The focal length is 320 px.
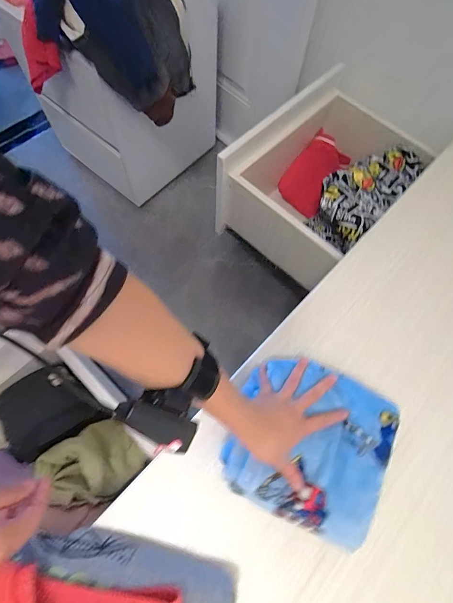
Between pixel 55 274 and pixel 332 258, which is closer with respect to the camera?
pixel 55 274

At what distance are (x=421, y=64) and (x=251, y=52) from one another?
45.7 centimetres

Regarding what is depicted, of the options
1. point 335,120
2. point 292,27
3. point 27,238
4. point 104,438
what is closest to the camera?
point 27,238

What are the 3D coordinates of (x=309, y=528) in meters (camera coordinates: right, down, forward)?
(0.102, 0.276, 0.388)

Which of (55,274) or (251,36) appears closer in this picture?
(55,274)

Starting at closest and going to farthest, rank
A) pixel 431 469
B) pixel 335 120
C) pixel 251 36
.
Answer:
pixel 431 469 → pixel 251 36 → pixel 335 120

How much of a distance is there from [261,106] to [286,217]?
54.6cm

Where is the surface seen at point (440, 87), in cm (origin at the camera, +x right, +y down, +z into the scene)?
(47.4, -47.3, 71.5)

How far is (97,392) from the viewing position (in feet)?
1.926

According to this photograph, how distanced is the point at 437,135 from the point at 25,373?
123.3cm

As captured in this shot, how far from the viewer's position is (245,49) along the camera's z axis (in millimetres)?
882

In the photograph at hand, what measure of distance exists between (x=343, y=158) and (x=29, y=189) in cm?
107.7

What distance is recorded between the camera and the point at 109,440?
2.115 ft

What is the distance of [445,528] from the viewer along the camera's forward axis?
45.0 centimetres

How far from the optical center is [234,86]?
1.047m

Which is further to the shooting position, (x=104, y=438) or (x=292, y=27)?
(x=292, y=27)

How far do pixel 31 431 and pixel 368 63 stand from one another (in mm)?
1000

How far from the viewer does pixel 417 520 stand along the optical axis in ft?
1.504

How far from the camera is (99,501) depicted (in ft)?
1.880

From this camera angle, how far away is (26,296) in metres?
0.189

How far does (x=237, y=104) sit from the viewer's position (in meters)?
1.106

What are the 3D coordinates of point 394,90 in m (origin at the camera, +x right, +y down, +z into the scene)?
(0.392, -0.491, 0.756)

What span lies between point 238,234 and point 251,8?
1.682 feet
